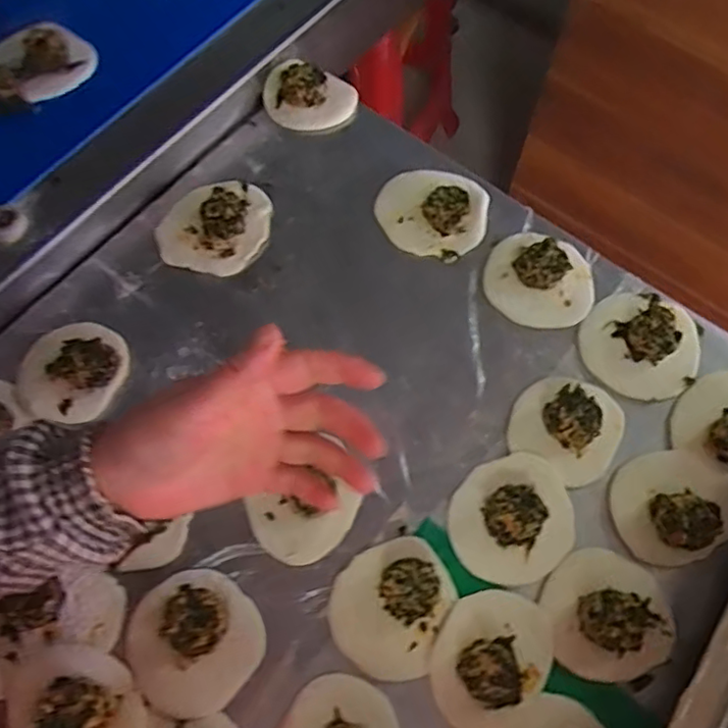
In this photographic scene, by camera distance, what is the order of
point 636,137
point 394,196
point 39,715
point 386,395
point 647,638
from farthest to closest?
point 636,137 > point 394,196 > point 386,395 > point 647,638 > point 39,715

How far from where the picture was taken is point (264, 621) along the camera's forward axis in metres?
0.468

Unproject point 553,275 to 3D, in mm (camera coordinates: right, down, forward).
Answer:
(162, -75, 547)

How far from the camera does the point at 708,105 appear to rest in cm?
102.3

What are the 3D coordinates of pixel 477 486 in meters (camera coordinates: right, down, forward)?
(0.089, 0.096, 0.499)

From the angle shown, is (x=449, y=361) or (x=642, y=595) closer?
(x=642, y=595)

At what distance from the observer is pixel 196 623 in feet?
1.434

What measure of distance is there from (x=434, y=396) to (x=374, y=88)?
0.794 metres

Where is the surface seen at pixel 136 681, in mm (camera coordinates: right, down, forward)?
(-159, 221, 446)

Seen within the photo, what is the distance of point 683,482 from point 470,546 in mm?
171

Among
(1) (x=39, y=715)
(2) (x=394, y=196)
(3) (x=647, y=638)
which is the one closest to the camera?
(1) (x=39, y=715)

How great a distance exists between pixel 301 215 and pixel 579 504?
34.8 centimetres

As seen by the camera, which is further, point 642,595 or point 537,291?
point 537,291

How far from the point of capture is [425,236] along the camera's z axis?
0.579 m

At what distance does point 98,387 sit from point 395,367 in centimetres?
24.4

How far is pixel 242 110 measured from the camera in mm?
647

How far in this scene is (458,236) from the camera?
1.902 ft

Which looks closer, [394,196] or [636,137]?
[394,196]

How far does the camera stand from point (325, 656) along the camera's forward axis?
45.7 cm

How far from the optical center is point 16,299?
0.547m

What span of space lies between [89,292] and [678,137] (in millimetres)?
994

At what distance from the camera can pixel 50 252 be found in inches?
21.69

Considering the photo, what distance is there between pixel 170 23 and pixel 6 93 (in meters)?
0.215
